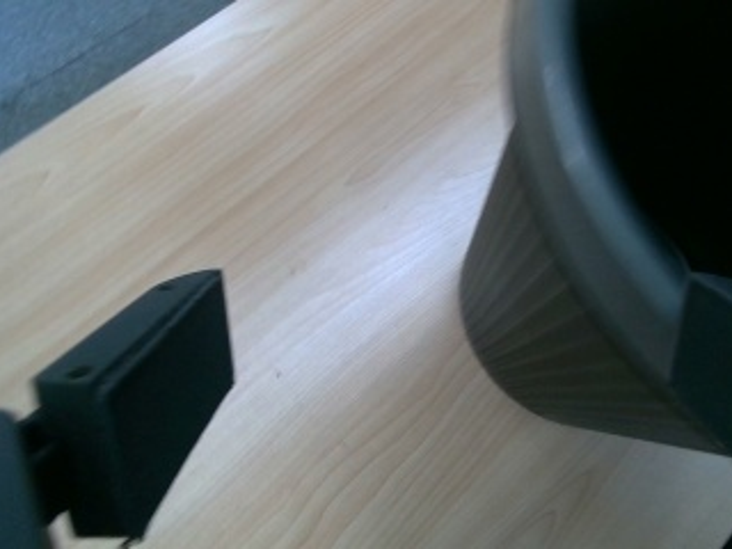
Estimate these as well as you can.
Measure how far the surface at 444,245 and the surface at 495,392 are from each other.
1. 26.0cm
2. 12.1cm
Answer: 2
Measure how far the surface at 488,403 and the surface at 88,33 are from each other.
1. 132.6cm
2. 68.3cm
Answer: 1
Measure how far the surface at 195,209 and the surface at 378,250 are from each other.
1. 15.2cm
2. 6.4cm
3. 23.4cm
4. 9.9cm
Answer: 1
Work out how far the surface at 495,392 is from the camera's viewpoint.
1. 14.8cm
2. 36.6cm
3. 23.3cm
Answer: 2
